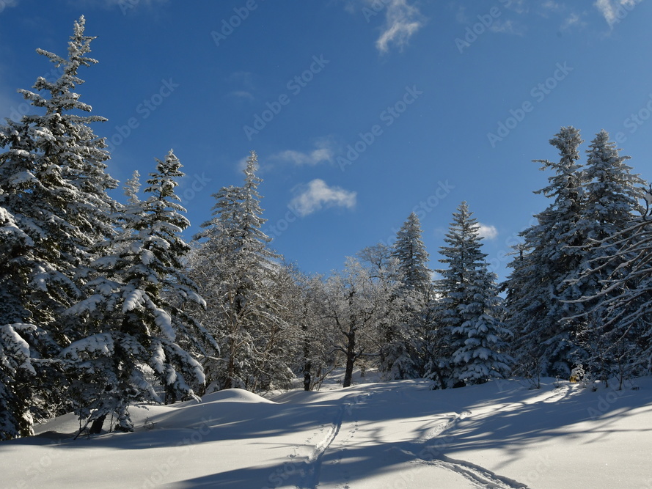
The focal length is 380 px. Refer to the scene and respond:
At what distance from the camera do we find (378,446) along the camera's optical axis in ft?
29.2

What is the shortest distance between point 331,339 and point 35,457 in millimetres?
21396

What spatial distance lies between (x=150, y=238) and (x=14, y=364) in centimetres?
473

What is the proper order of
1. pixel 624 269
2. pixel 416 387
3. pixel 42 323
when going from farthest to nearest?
pixel 416 387, pixel 624 269, pixel 42 323

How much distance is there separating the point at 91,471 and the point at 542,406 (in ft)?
37.5

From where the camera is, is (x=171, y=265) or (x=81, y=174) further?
(x=81, y=174)

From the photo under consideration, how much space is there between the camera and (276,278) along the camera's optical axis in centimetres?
2740

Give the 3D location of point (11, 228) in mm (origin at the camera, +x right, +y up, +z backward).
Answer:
(-8383, 424, -10253)

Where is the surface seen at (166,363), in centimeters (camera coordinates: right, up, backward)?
(-470, -351, -1133)

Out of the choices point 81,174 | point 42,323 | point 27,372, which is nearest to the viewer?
point 27,372

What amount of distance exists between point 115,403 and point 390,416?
8759mm

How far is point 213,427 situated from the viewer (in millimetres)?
11927

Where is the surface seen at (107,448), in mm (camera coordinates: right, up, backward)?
(-5006, -4677, -8797)

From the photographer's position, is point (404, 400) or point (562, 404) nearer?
point (562, 404)

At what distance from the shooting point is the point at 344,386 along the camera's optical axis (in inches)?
1093

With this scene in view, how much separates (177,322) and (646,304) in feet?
50.6

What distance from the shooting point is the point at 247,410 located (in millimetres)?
13618

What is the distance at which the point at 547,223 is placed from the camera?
2311 centimetres

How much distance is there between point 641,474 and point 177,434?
1028 cm

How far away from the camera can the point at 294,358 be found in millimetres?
30450

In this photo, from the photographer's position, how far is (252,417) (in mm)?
12865

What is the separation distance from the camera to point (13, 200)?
11644 millimetres

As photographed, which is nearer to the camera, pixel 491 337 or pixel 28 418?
pixel 28 418
